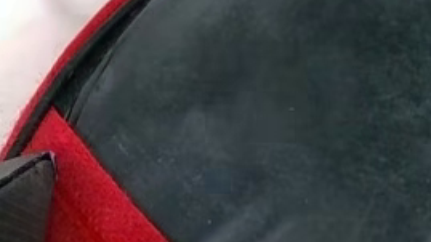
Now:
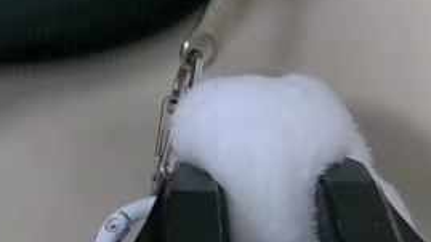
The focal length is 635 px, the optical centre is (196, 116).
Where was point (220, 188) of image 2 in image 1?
moved
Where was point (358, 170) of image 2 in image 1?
on the gripper
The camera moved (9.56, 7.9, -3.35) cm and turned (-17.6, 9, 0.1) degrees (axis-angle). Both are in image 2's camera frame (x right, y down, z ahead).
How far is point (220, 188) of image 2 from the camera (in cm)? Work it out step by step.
In image 1: it moved, so can't triangulate
Depth ≈ 7.6 cm
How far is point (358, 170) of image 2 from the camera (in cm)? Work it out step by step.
In image 1: it moves with the camera, so can't triangulate
Depth ≈ 8.0 cm
